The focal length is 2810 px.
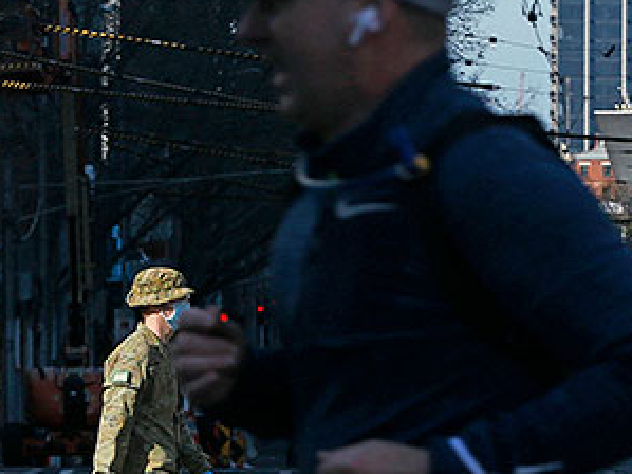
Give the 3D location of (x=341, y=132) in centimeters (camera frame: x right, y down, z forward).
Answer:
(3, -13, 354)

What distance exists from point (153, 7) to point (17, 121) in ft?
12.3

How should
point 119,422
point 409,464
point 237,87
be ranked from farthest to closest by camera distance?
point 237,87 > point 119,422 > point 409,464

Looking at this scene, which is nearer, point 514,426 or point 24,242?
point 514,426

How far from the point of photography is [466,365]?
3456 mm

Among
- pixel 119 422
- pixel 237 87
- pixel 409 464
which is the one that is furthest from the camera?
pixel 237 87

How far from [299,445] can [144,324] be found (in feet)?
31.3

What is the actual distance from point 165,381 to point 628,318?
9.87m

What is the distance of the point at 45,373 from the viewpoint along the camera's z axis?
49.3 metres

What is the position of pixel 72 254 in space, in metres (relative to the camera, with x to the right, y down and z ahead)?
(-5.43, 0.40, 62.96)

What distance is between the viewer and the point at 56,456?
160 feet

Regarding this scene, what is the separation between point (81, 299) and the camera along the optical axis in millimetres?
65253

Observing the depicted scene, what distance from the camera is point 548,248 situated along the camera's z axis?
336 centimetres

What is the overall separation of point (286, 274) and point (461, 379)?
34 cm

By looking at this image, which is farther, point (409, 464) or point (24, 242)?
point (24, 242)

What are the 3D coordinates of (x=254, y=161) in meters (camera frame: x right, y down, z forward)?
(-1.36, -1.66, 62.33)

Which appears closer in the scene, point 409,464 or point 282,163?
point 409,464

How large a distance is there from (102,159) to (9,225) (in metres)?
5.37

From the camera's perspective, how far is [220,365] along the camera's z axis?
3916mm

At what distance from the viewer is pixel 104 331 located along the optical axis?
79296mm

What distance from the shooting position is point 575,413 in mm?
3330

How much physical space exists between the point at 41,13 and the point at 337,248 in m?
56.0

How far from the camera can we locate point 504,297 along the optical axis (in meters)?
3.39
